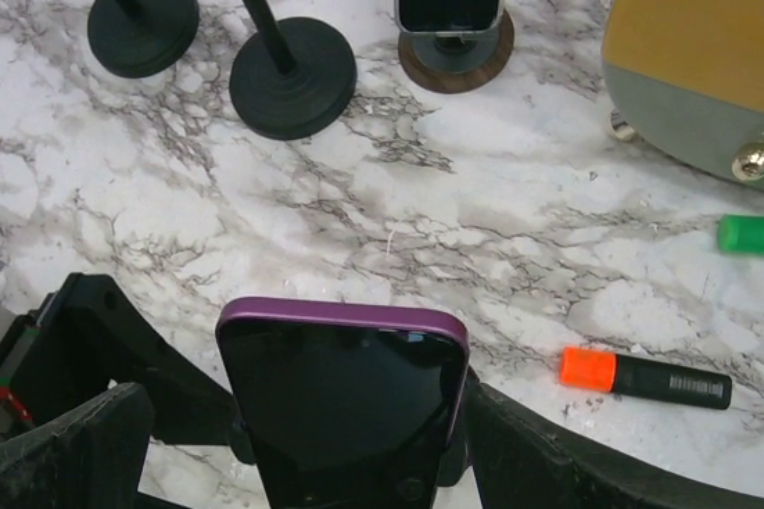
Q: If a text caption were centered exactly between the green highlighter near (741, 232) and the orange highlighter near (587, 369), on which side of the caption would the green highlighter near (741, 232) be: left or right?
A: right
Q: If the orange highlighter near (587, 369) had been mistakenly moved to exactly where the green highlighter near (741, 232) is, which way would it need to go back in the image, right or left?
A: left
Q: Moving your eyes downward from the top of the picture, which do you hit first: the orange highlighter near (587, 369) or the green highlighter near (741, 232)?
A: the green highlighter
